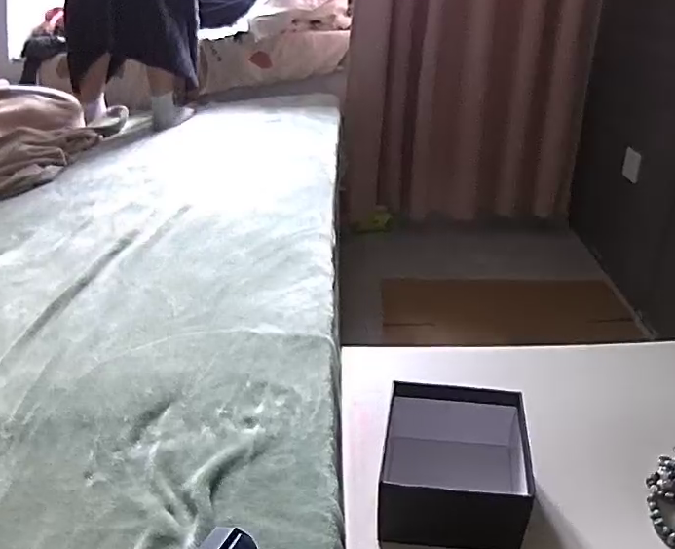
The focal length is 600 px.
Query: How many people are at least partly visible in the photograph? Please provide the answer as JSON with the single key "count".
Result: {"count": 1}
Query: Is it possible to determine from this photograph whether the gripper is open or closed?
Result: No, too little of the gripper is visible to determine whether it is open or closed.
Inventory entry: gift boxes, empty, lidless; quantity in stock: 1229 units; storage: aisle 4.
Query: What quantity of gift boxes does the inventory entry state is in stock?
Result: The inventory entry states that 1229 units are in stock.
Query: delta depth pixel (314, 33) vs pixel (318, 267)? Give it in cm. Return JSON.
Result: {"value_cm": 107.0}
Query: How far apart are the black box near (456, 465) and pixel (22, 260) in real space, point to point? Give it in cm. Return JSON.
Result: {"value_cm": 77.0}
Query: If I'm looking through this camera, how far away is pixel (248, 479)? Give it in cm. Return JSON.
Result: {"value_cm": 45.3}
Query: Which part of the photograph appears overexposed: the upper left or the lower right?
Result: The upper left of the photograph appears overexposed.
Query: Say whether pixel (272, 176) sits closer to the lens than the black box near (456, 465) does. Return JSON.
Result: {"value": false}
